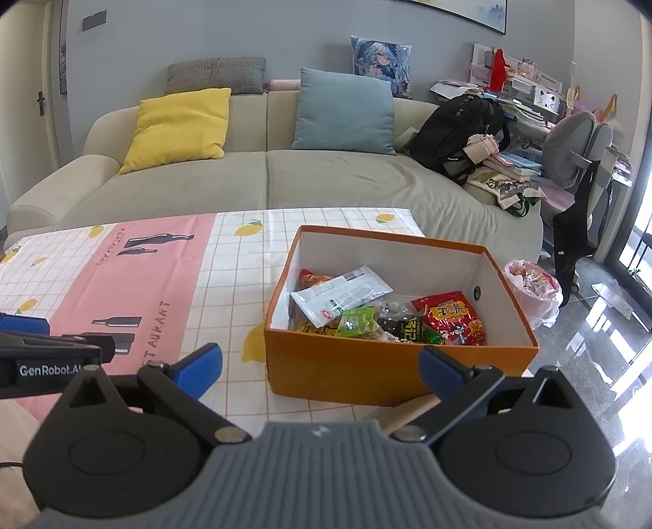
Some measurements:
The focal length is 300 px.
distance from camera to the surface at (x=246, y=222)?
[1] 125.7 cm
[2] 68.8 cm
[2]
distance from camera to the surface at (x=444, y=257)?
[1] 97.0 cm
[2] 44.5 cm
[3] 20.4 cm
[2]
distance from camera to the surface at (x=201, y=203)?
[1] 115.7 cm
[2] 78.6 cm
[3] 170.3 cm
[2]
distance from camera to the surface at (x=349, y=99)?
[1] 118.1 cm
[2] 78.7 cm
[1]
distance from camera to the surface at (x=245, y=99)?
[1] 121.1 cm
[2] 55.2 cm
[1]
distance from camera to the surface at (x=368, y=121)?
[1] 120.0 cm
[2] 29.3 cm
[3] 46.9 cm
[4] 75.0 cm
[1]
